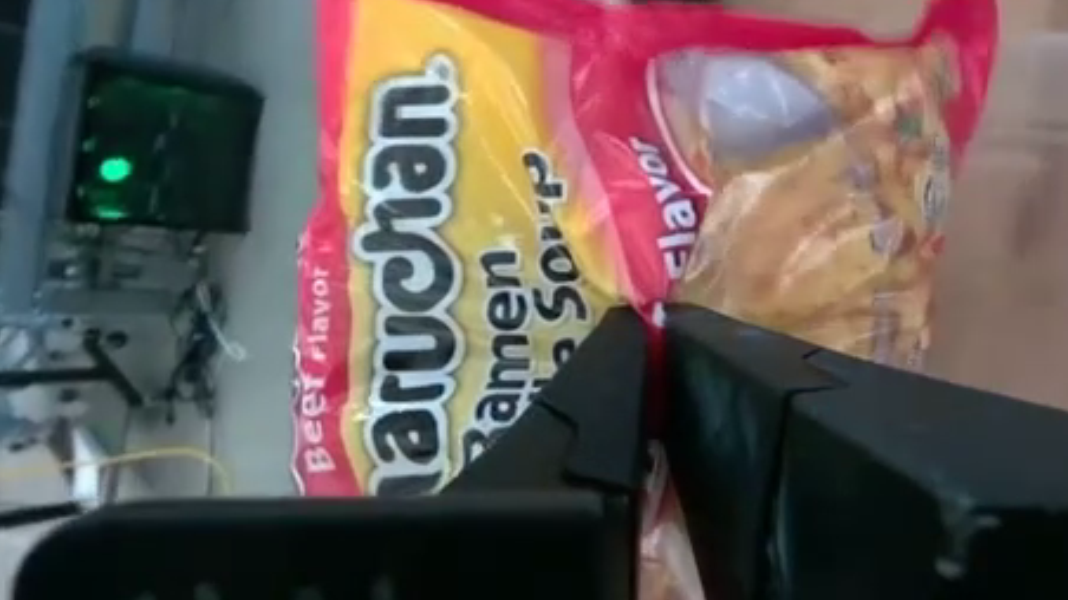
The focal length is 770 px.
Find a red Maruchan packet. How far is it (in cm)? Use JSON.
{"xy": [589, 154], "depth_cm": 11.7}
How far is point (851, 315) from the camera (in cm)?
11.1
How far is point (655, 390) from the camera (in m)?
0.090
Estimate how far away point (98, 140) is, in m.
1.925
